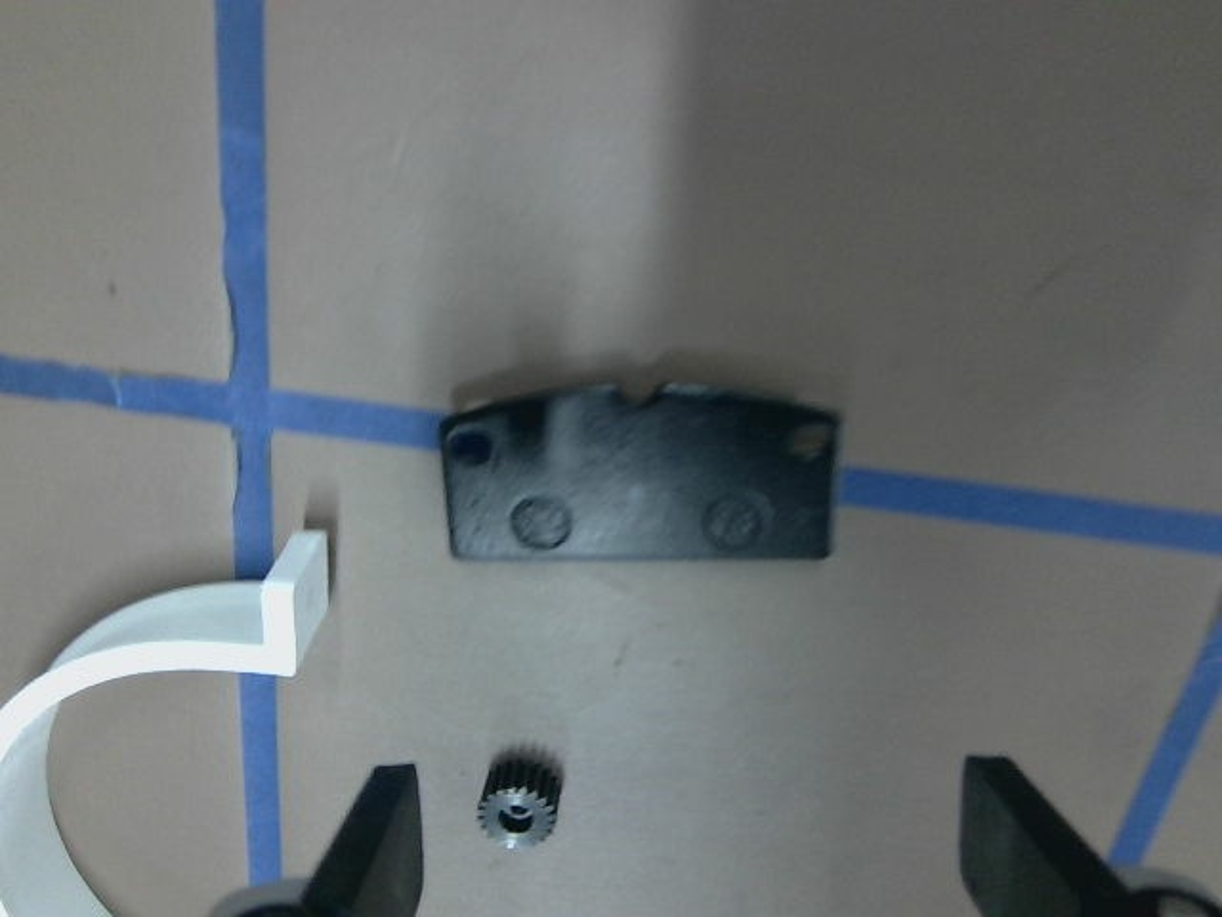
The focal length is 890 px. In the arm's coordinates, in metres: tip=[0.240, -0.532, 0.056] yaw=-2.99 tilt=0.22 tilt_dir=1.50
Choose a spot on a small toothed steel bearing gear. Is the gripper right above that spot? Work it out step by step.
Small toothed steel bearing gear: at (520, 803)
Spot straight below the gripper: (679, 606)
Gap right in the picture ≈ -0.043 m
Gap up in the picture ≈ -0.053 m
Picture right, in the arm's axes = (cos(yaw), sin(yaw)) = (cos(-2.99), sin(-2.99)) = (-0.989, -0.151)
Picture up, in the arm's axes = (-sin(yaw), cos(yaw)) = (0.151, -0.989)
Move = gap right × picture right + gap up × picture up = -0.043 × (-0.989, -0.151) + (-0.053) × (0.151, -0.989) = (0.035, 0.059) m
Target = tip + move = (0.240, -0.532) + (0.035, 0.059) = (0.275, -0.473) m
Distance to move = √(0.035² + 0.059²) = 0.069 m
Lined up (within 0.02 m)? 0.069 ≥ 0.02, so no
